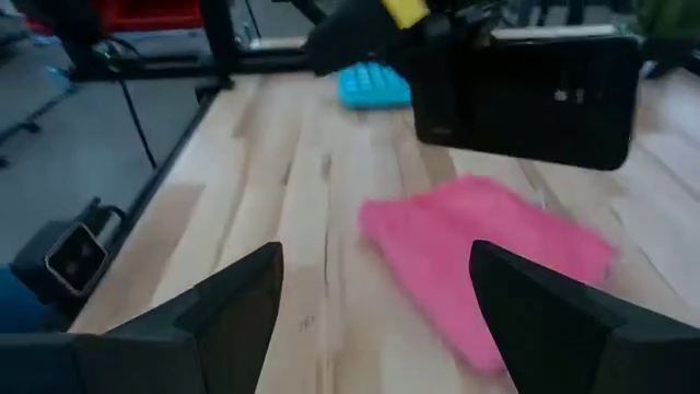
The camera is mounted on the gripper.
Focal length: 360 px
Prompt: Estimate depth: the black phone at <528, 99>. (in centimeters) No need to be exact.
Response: Around 22 cm

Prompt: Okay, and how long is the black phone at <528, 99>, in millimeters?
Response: Around 133 mm

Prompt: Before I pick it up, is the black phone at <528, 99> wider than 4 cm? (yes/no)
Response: Yes

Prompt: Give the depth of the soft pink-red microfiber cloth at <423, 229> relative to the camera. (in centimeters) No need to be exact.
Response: Around 31 cm

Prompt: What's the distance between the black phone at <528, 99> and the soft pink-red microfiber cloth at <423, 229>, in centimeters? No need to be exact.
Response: Around 13 cm

